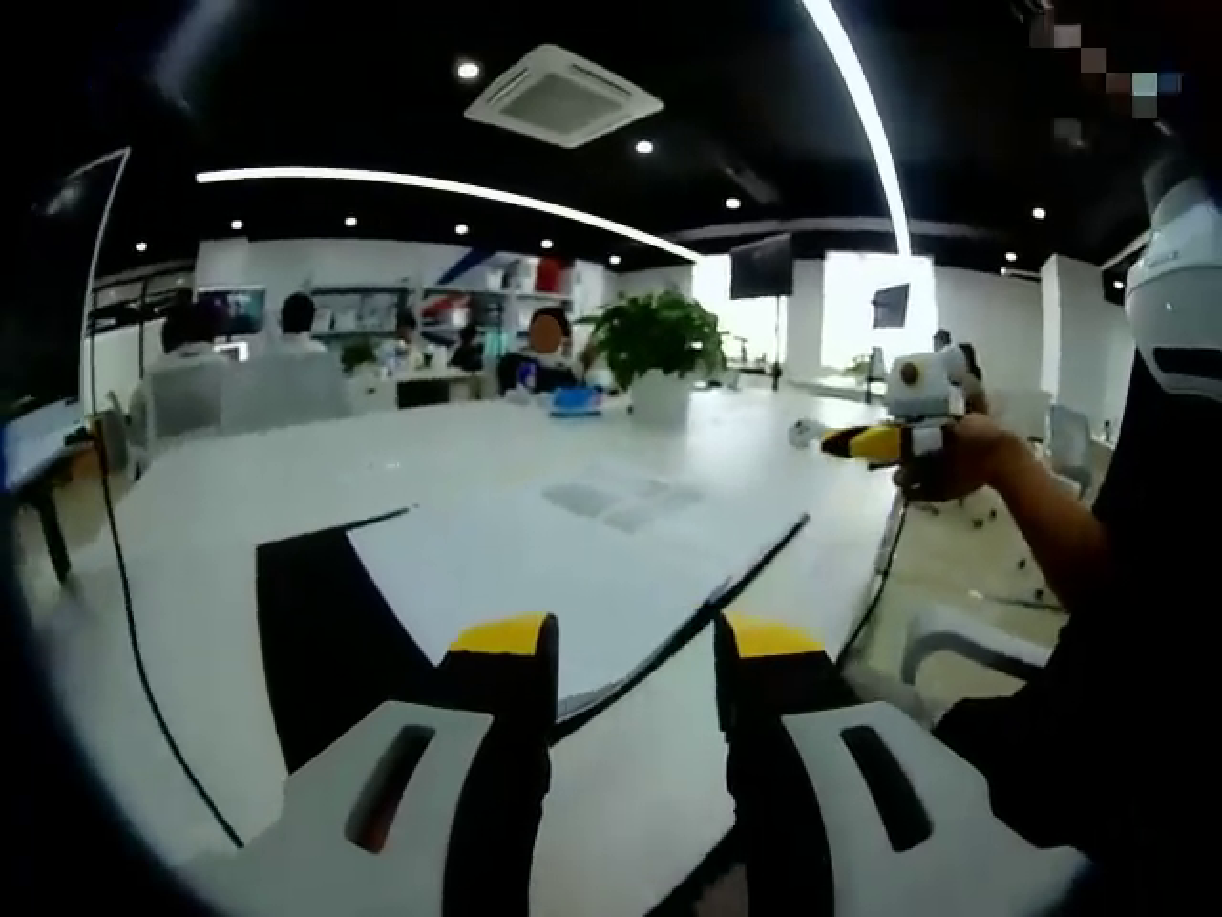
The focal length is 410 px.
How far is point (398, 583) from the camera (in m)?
0.256
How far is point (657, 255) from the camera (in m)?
5.982
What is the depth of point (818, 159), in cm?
279.7
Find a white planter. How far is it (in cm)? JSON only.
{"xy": [659, 396], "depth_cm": 91.9}
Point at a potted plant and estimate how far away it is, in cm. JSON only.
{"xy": [659, 339], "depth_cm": 85.1}
